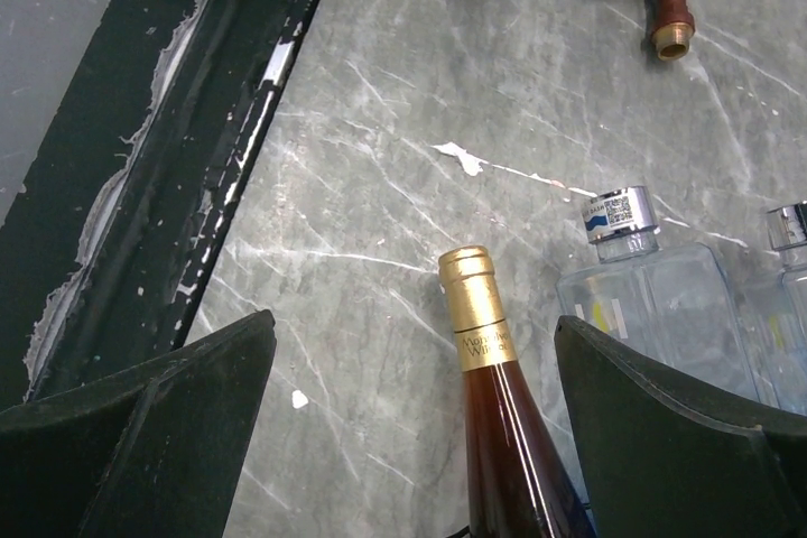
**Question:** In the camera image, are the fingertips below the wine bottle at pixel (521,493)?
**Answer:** No.

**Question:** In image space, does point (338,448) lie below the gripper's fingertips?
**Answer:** Yes.

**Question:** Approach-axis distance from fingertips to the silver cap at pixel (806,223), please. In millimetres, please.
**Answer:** About 99 mm, forward only.

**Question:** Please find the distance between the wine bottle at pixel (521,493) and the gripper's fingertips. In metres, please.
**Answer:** Estimated at 0.127 m.

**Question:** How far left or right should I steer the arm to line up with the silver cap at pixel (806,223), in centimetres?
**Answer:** Looks like 20.3 cm right.

